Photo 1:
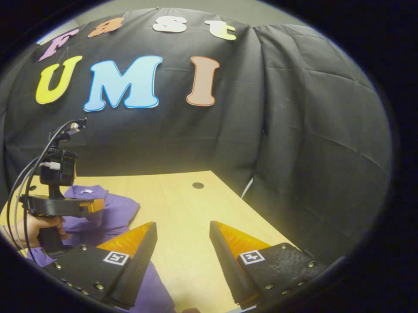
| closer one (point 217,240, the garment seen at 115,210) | Point 217,240. |
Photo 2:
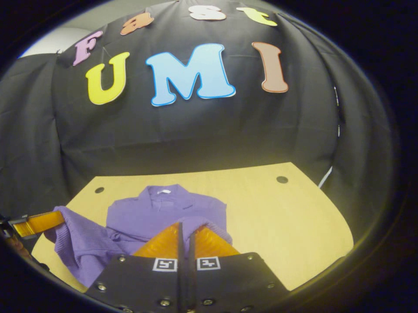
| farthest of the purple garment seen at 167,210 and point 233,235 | The purple garment seen at 167,210. |
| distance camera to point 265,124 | 57.8 cm. |
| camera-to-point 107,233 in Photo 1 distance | 24.2 cm. |
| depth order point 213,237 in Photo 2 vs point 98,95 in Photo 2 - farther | Point 98,95 in Photo 2. |
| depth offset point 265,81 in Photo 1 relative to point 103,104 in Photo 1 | 19.7 cm. |
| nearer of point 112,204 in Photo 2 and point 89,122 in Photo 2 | Point 112,204 in Photo 2. |
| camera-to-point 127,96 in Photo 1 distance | 47.8 cm. |
